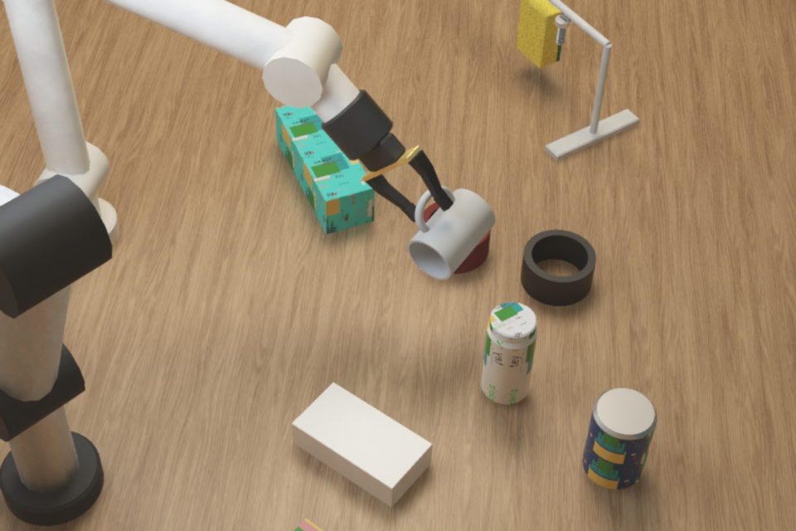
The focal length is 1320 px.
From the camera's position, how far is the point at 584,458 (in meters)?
1.578

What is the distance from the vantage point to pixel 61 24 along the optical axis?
7.124 ft

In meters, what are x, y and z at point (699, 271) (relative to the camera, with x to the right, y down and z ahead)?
(0.415, 0.009, 1.821)

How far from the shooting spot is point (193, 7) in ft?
4.949

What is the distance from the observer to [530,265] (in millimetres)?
1756

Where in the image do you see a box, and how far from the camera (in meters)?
(324, 171), 1.847 meters

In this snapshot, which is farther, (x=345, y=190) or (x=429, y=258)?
(x=345, y=190)

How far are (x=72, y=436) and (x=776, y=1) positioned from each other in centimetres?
140.1

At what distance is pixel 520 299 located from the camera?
1.780 metres

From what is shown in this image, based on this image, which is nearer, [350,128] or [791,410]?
[350,128]

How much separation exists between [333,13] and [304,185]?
43.6 cm

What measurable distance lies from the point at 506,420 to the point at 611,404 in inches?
6.51

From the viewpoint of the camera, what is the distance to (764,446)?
162.3 centimetres

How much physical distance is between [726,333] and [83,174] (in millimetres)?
872

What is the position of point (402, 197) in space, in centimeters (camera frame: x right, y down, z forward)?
(0.6, -8.4, 164.9)

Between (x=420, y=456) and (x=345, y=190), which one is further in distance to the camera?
(x=345, y=190)

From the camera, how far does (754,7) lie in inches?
88.22

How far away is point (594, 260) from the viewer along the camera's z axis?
1766mm
